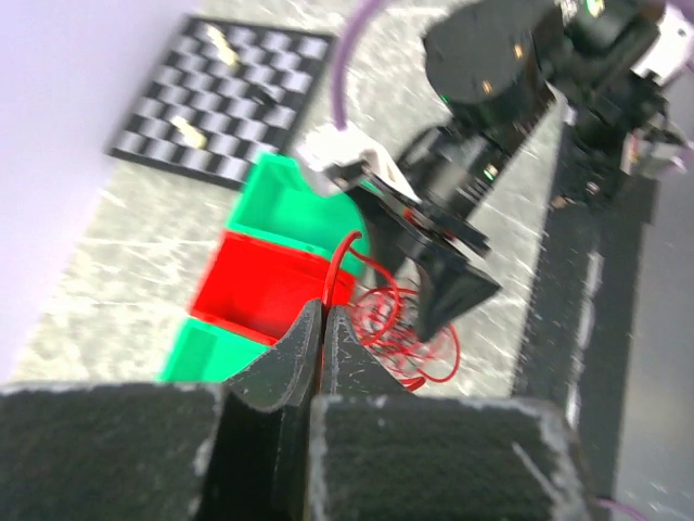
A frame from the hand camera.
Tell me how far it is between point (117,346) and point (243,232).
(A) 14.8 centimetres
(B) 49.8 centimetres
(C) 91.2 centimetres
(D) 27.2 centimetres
D
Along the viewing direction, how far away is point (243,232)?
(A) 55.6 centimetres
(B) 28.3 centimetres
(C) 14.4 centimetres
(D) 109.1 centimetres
A
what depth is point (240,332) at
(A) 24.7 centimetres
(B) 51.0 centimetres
B
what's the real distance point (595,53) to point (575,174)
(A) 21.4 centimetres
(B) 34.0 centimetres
B
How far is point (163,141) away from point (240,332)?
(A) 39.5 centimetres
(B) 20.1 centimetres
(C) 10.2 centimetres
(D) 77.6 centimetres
A
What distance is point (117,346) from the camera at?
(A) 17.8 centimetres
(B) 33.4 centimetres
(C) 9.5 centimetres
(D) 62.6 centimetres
D
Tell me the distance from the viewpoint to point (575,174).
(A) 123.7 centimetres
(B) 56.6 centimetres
B
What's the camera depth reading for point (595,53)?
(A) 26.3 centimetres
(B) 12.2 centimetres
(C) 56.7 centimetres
A
